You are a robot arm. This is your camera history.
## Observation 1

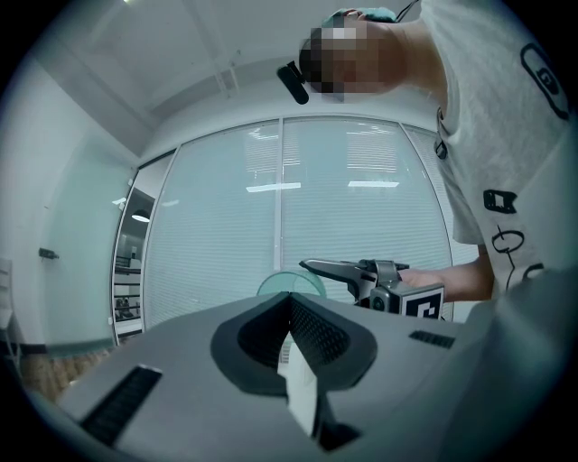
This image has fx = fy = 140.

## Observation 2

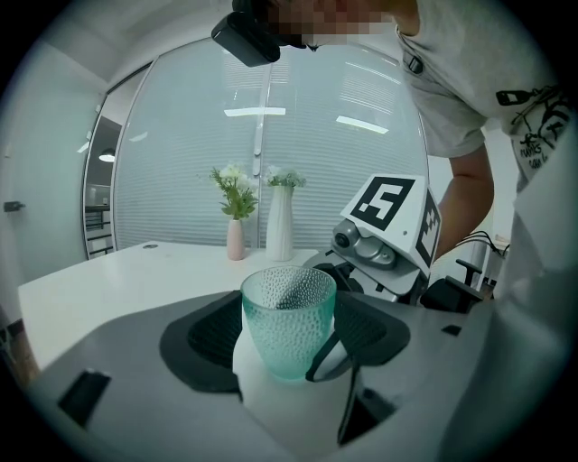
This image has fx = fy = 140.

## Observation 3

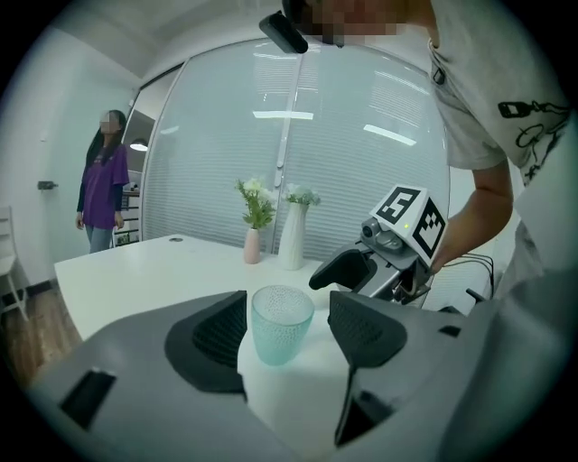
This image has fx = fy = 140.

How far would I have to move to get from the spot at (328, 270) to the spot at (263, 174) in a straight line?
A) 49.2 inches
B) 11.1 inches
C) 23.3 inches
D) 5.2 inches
C)
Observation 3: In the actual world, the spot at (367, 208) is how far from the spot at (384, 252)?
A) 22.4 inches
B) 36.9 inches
A)
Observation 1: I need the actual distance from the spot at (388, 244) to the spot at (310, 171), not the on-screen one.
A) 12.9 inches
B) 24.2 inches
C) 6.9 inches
B)
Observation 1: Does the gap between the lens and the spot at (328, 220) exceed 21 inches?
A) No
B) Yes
B)
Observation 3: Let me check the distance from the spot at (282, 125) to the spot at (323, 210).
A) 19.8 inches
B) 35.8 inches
A)
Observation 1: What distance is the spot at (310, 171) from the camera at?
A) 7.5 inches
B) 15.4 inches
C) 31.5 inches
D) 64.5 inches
C)
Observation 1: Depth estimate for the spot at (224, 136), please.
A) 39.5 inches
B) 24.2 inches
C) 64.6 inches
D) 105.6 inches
A)
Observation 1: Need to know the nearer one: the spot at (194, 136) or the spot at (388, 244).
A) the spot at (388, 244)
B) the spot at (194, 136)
A)
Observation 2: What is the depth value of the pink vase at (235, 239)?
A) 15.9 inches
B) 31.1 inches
A)
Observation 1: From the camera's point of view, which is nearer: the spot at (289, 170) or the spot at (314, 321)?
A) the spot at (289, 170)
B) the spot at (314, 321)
B)
